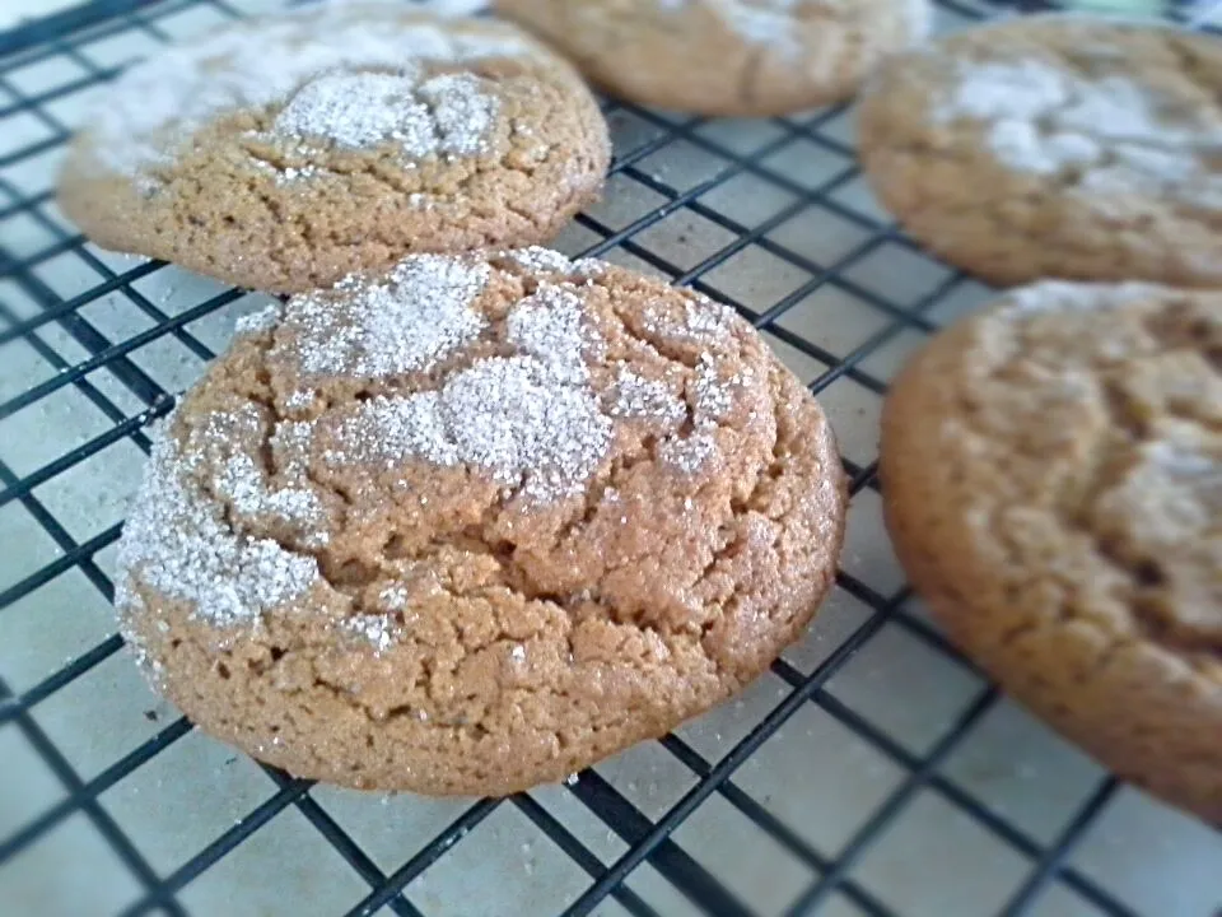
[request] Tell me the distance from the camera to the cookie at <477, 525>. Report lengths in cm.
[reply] 18.9 centimeters
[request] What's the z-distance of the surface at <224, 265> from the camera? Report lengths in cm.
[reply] 22.2 centimeters
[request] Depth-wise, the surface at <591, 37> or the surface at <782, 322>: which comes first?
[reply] the surface at <782, 322>
